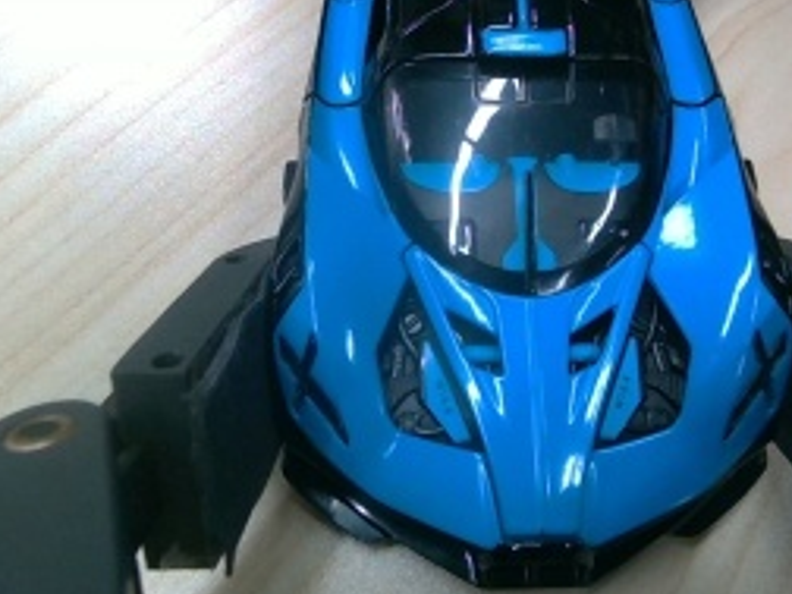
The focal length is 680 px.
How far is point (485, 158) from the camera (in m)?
0.082
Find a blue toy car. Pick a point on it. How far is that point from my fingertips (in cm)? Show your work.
Where the fingertips would meet: at (514, 284), depth ≈ 11.4 cm
Blue toy car: at (532, 328), depth ≈ 7.6 cm
Ahead = object depth - fingertip depth = 7.6 - 11.4 = -3.8 cm
Right of the fingertips ≈ -0.1 cm
Down from the fingertips ≈ 0.2 cm
Straight-line distance = √(ahead² + right² + down²) = √((-3.8)² + (-0.1)² + 0.2²) = 3.8 cm
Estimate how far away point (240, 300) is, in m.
0.076
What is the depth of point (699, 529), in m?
0.083
